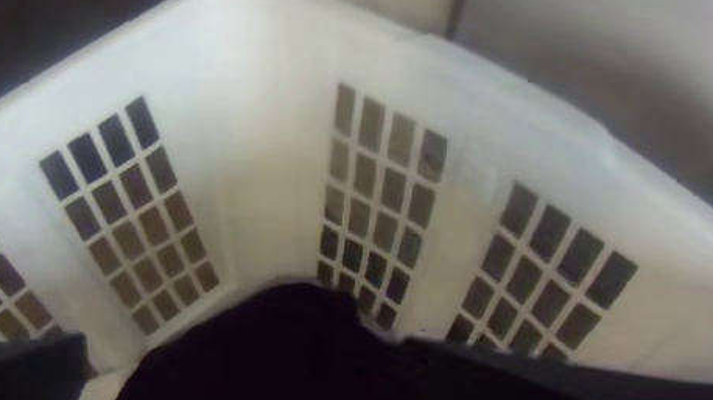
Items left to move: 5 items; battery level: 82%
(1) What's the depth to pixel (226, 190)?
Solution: Approximately 40.2 centimetres.
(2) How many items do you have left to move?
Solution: I have 5 items left to move.
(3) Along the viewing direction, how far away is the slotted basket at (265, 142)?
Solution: Around 37.8 centimetres.
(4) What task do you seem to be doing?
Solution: I seem to be putting something dark into a white plastic basket or taking it out, possibly handling laundry.
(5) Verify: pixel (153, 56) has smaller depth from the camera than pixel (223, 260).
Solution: Yes.
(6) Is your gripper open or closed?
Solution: I can't tell, because the gripper's jaws can't be clearly made out in this view.
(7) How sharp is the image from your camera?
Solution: Blurry and soft.
